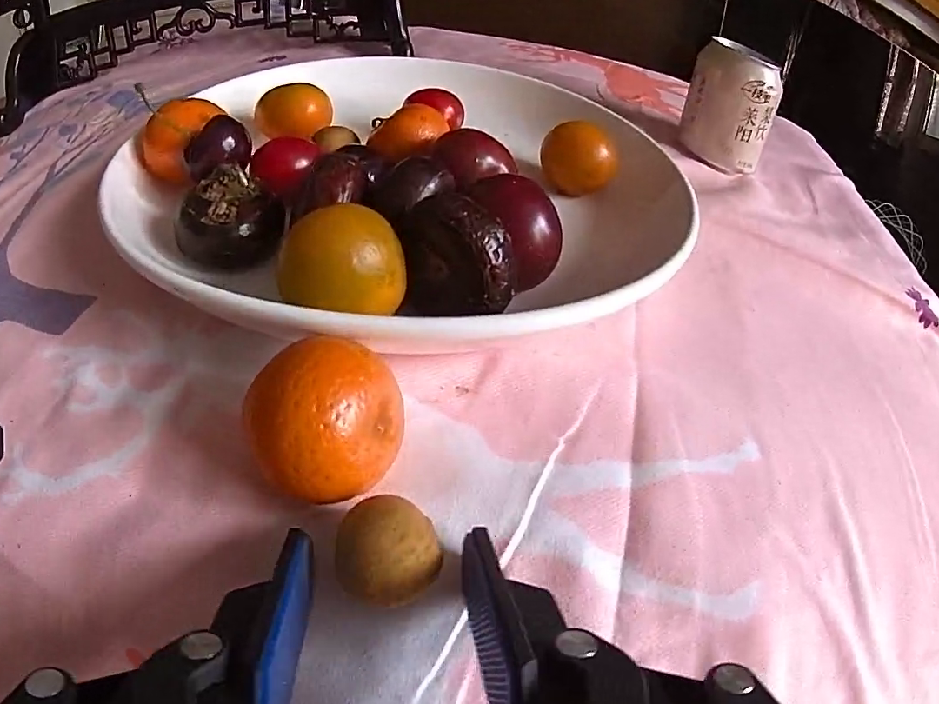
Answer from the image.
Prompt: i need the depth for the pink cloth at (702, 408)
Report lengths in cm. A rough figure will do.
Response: Its depth is about 16 cm.

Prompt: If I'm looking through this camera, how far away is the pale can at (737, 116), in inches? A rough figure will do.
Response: Looks like 10 in.

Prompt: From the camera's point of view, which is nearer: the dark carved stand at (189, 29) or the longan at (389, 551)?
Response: The longan is closest.

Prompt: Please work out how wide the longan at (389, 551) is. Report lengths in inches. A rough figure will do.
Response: Something like 1 in.

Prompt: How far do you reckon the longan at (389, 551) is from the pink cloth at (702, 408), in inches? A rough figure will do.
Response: 5 in or so.

